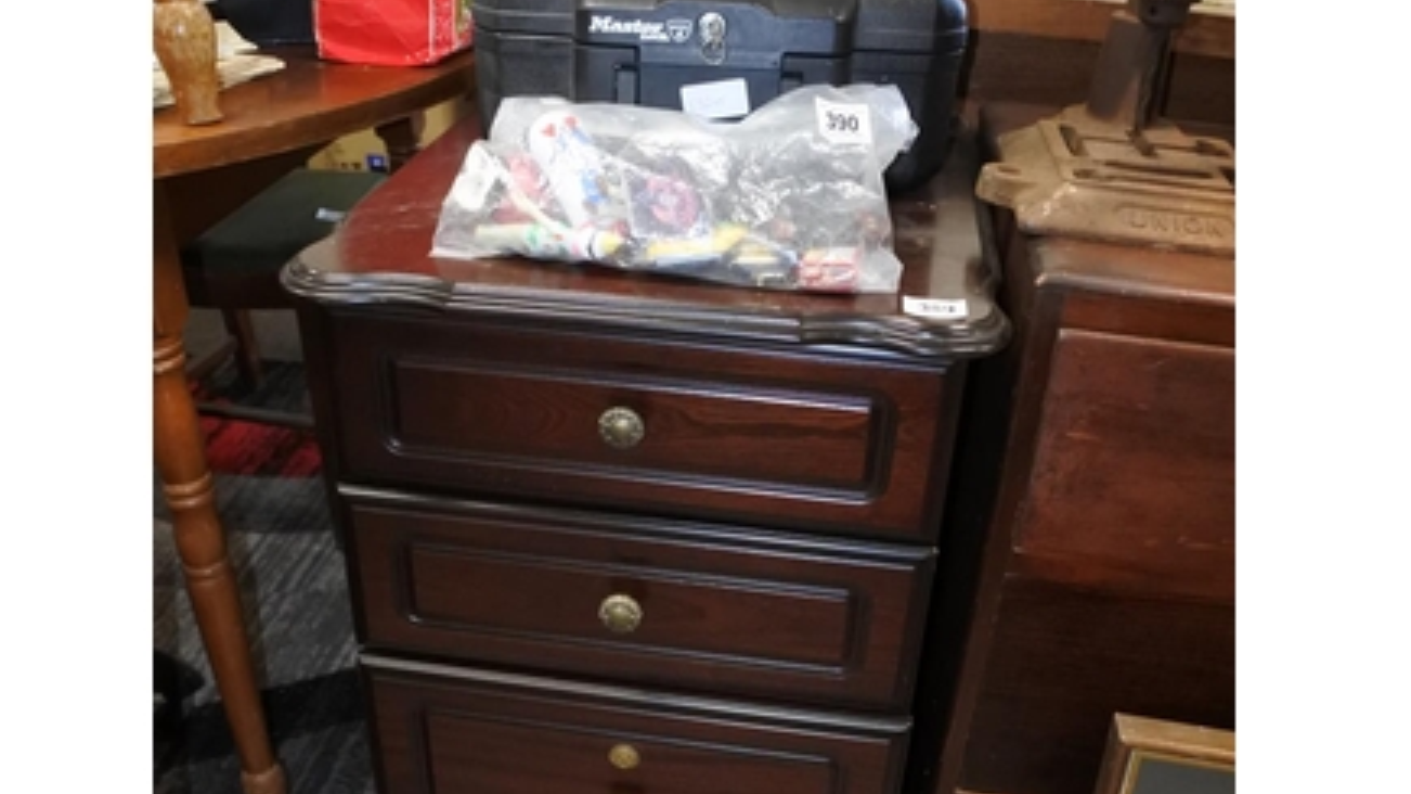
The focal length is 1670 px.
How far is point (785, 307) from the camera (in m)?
1.251
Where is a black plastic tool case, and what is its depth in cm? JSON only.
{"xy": [720, 24], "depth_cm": 135.0}
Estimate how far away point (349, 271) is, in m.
1.272
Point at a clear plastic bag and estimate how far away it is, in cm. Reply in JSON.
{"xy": [690, 190], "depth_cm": 129.7}
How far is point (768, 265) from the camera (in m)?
1.277
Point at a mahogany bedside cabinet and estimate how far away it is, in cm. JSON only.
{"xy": [638, 597], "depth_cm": 139.4}
